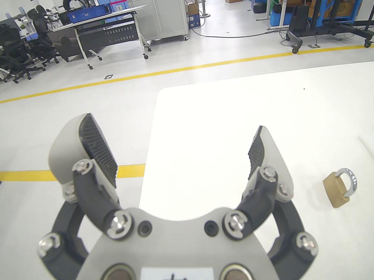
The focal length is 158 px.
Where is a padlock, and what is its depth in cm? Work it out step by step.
Position in the image: (340, 189)
Endpoints: (334, 171), (348, 201)
Apparent size = √((348 − 334)² + (201 − 171)²) = 33 px
Real size ≈ 4.3 cm
Distance = focal length × real size / apparent size = 158 × 4.3 / 33 = 20.6 cm
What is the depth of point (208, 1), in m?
5.15
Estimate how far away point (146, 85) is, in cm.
197.5
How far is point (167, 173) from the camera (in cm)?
30.9
